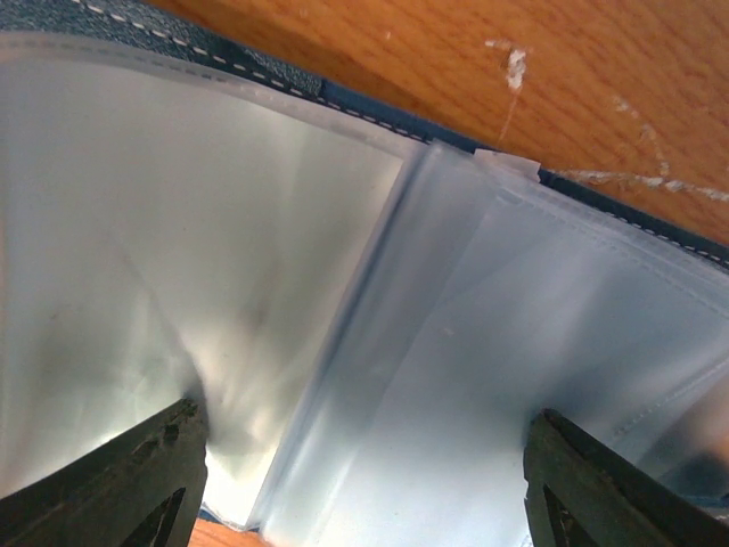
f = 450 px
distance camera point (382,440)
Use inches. approx. 3.9 inches
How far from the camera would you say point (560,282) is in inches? approx. 3.4 inches
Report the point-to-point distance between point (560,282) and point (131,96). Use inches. approx. 3.3 inches
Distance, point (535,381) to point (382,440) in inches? approx. 1.4 inches
